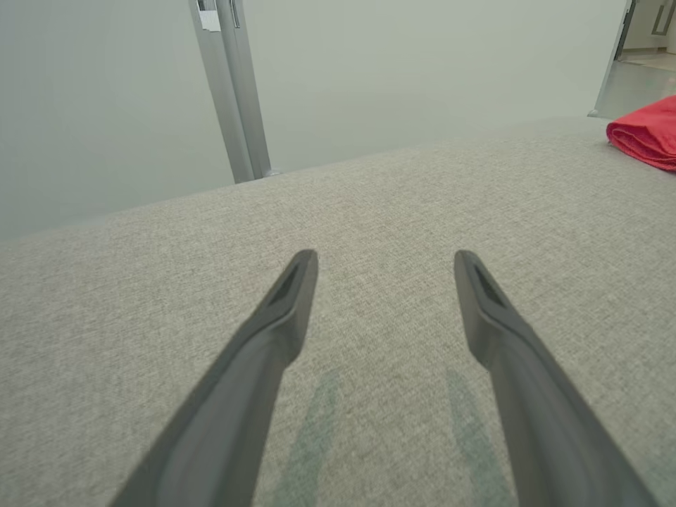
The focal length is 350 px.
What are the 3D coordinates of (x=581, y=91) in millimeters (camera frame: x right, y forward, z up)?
(674, 856, 449)

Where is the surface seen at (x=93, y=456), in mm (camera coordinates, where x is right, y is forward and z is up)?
(-79, 118, -66)

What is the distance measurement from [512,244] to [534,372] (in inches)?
5.77

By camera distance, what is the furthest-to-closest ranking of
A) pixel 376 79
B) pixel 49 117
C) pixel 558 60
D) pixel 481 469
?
1. pixel 558 60
2. pixel 376 79
3. pixel 49 117
4. pixel 481 469

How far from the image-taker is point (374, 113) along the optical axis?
25.96 inches

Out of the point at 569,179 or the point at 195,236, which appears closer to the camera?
the point at 195,236

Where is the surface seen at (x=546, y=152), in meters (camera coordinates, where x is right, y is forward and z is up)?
(0.206, 0.315, 0.100)

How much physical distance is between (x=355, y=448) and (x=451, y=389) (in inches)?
1.60

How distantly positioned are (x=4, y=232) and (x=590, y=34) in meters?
1.25

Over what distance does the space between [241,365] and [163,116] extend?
552 mm

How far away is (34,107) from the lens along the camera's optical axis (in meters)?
0.45

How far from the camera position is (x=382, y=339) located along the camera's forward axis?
14.5 cm

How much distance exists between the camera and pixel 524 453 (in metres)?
0.06

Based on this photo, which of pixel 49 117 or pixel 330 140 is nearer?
pixel 49 117

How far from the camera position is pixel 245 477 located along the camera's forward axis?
2.56 inches

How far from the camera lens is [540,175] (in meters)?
0.27

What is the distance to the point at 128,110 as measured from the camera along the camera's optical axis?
0.50 meters

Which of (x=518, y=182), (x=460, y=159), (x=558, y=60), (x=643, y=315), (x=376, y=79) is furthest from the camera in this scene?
(x=558, y=60)

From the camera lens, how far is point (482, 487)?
100 millimetres

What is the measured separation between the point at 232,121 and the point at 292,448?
0.55 metres

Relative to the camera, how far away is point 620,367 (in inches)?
4.92

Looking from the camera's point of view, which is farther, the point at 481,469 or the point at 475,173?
the point at 475,173
